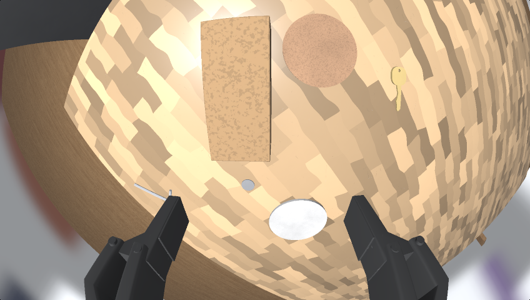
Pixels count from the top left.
[INFO] the coaster seen at column 319, row 50 position wrt fingertips (cm): 5.8 right / 8.6 up / 14.1 forward
[INFO] tip-to-key seen at column 398, row 81 offset (cm): 16.6 right / 6.4 up / 13.6 forward
[INFO] TCP correction for the coaster seen at column 297, row 219 (cm): 5.1 right / 15.5 down
